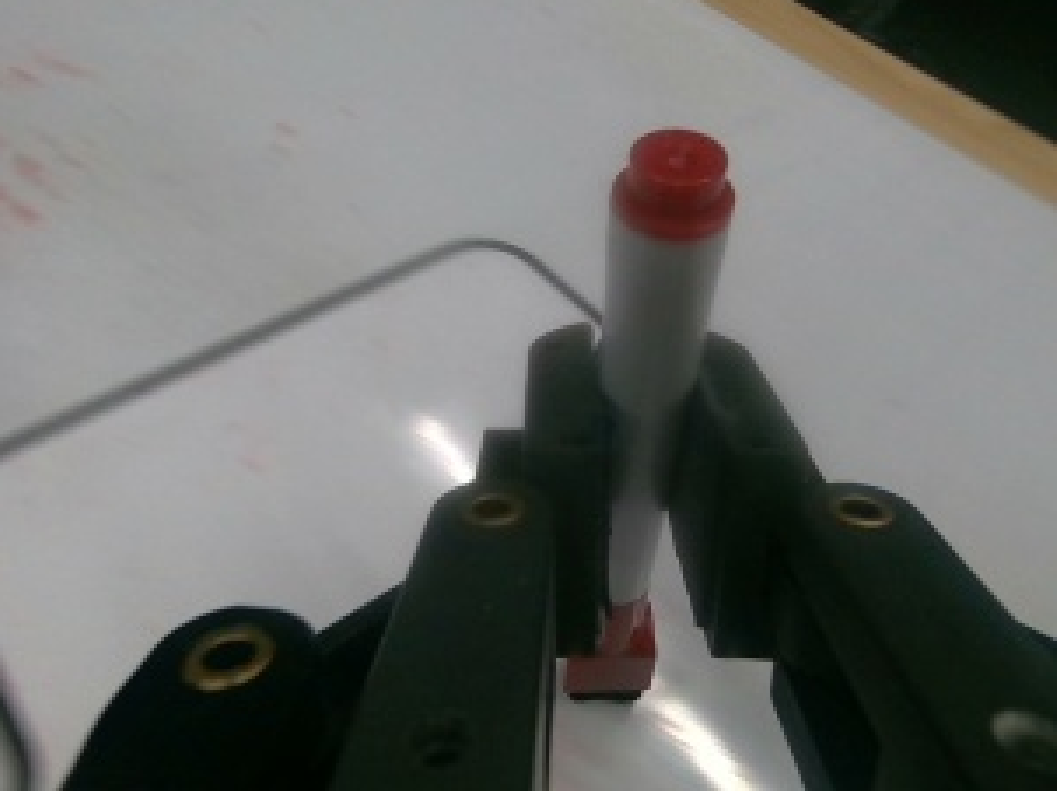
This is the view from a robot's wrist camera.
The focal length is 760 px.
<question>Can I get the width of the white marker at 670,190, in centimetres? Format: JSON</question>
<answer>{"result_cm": 1.1}</answer>
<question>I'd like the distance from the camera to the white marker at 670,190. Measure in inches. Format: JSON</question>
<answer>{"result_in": 2.8}</answer>
